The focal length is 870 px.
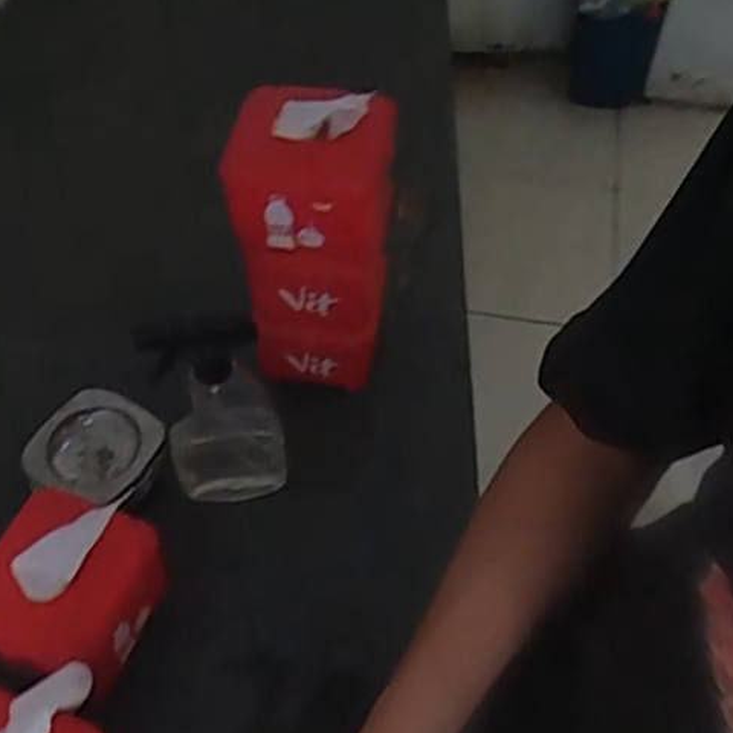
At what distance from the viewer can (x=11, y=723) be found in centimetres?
54.9

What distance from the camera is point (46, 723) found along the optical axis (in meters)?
0.55

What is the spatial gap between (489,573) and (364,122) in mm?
371

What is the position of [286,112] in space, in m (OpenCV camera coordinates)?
(-0.062, -0.195, 0.657)

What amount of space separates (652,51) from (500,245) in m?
0.67

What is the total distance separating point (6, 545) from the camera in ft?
1.99

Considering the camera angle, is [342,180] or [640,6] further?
[640,6]

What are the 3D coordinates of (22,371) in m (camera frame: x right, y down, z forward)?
(-0.349, 0.006, 0.859)

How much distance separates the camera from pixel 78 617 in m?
0.64

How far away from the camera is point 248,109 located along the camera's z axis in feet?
2.21

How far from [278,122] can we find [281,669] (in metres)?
0.44

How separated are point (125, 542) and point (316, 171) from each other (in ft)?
1.05

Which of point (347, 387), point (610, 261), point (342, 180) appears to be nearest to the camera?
point (342, 180)

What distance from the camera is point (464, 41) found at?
231.7 centimetres

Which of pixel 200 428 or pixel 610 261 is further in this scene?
pixel 610 261

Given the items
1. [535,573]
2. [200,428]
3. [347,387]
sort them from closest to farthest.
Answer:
1. [535,573]
2. [200,428]
3. [347,387]

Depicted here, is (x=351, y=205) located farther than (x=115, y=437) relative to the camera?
No

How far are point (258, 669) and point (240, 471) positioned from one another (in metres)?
0.17

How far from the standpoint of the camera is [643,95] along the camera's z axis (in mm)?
2295

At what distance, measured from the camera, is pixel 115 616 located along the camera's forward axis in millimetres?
650

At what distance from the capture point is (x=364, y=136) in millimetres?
677

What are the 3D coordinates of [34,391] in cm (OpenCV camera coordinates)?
(-33.6, 2.6, 85.9)

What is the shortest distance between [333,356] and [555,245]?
1.40 meters
